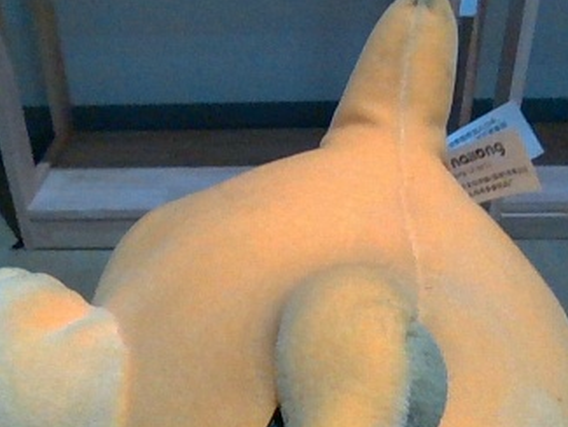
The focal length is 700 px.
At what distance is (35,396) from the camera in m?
0.14

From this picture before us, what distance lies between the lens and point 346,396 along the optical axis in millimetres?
75

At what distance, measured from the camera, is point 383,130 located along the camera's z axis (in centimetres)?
18.1

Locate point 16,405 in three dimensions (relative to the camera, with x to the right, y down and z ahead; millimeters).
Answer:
(-53, 38, 137)

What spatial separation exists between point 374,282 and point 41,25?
1201mm

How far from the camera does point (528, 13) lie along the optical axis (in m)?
0.92

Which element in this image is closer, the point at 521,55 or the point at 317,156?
the point at 317,156

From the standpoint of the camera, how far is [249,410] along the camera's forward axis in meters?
0.11

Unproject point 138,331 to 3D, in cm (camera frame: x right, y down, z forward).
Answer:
(-3.0, 2.4, 14.2)

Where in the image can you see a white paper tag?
(491, 160)

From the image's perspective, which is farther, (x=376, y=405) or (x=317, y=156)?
(x=317, y=156)

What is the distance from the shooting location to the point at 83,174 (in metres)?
1.19

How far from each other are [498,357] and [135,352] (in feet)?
0.23

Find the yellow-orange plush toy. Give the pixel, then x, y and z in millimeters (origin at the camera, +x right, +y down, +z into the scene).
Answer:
[331,293], at (6, 10, 86)

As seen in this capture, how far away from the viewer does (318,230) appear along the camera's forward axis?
149mm

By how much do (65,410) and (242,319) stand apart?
0.129 ft

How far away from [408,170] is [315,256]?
4.3 centimetres

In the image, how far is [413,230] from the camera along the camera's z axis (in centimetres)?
15.2
